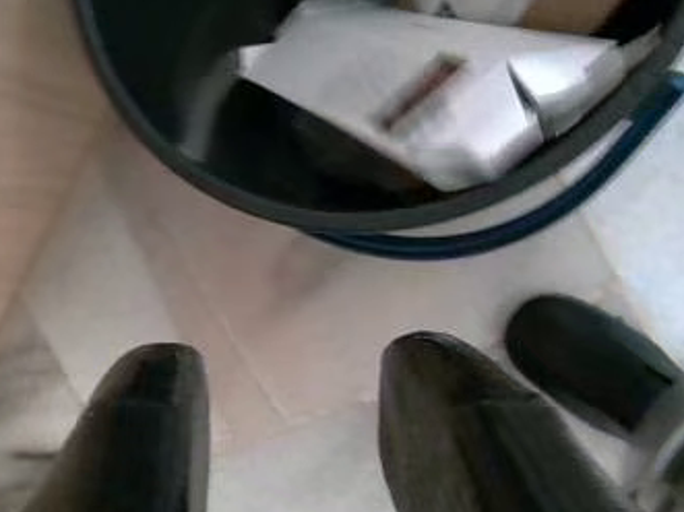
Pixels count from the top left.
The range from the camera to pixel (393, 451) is 10 cm.
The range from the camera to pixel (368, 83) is 45 cm.
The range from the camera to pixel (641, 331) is 60 cm.
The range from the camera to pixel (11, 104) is 47 cm.
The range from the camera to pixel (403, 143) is 40 cm.
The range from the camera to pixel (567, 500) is 6 cm.
